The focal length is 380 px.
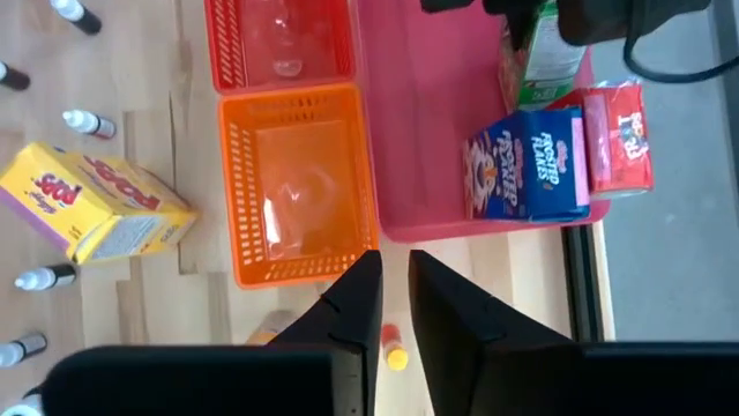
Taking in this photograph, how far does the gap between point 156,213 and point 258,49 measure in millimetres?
182

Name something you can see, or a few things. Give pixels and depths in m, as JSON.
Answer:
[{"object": "red carton", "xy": [619, 136], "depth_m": 0.232}, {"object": "pink tray", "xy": [439, 138], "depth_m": 0.358}, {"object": "blue carton", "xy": [525, 162], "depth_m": 0.235}]

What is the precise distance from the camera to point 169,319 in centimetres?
33.9

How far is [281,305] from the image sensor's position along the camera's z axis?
0.345m

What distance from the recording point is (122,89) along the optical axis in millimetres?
348

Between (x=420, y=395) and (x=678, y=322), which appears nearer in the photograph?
(x=420, y=395)

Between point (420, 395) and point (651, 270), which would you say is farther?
point (651, 270)

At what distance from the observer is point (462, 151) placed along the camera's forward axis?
350 mm

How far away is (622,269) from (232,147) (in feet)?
4.192

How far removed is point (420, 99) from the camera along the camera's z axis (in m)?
0.359

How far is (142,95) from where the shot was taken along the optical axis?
0.348 metres

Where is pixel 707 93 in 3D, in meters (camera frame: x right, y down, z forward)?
(1.109, -0.375, 1.220)

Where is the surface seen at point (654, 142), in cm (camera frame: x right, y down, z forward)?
(91.9, -20.8, 119.8)

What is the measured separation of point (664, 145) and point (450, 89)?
3.988 feet

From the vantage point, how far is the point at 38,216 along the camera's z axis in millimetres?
217

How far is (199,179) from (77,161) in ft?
0.353

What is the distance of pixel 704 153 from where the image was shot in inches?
47.53

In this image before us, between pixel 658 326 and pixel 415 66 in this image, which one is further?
pixel 658 326
